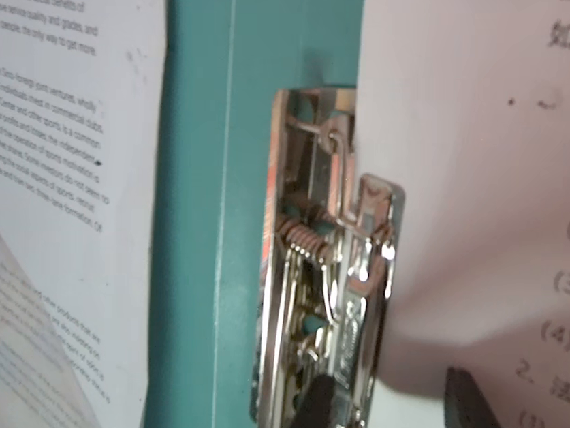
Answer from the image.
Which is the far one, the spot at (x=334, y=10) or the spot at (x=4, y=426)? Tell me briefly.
The spot at (x=4, y=426).
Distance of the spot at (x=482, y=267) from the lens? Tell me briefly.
About 0.084 m from the camera.
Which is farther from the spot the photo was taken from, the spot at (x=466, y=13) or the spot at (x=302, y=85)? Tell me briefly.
Probably the spot at (x=302, y=85).
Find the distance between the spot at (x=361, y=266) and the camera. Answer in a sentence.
That's 0.100 m.
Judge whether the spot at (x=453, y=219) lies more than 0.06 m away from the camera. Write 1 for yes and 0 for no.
1
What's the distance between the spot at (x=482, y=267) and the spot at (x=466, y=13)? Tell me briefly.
Around 0.045 m.
